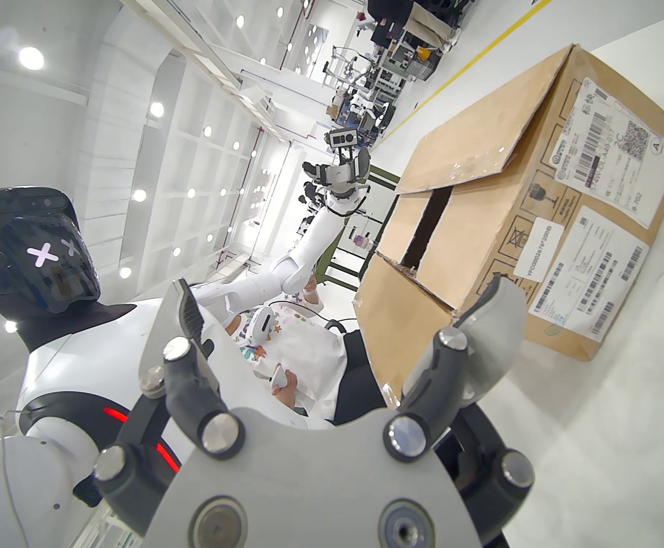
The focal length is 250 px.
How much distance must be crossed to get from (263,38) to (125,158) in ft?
14.22

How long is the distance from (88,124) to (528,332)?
5321 mm

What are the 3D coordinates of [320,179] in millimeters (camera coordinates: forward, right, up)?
(534, -3, 189)

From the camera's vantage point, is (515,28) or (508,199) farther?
(515,28)

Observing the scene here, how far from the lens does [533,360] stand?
0.911 feet

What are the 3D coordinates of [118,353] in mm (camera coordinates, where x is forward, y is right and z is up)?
(337, -282, -120)

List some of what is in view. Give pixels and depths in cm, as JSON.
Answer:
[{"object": "seated person", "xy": [300, 352], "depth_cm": 96.9}]

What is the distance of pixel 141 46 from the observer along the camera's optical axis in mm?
3584

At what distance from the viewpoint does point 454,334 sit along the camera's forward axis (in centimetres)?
7.4

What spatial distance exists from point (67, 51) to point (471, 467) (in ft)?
16.89

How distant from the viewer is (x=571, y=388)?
22.6 cm

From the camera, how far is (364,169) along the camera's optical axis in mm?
481

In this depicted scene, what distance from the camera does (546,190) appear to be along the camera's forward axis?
0.18 meters

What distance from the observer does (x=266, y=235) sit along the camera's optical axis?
740.7cm

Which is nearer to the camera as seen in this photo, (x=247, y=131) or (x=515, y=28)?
(x=515, y=28)

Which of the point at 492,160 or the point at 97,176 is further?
the point at 97,176

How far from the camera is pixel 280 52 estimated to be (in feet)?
20.09

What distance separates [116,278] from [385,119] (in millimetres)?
6452
